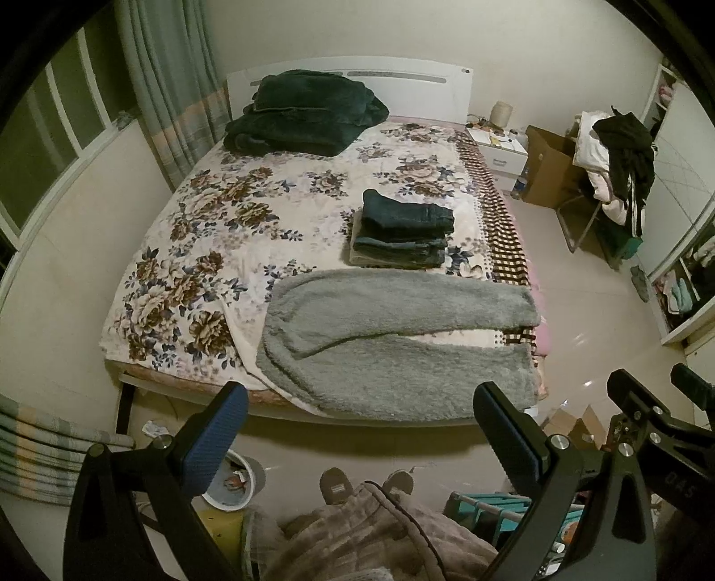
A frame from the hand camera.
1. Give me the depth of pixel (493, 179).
115.1 centimeters
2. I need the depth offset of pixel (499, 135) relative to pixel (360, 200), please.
51.2 centimeters
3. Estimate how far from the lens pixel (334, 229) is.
96.1 centimeters
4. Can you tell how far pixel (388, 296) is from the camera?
80.3 centimeters
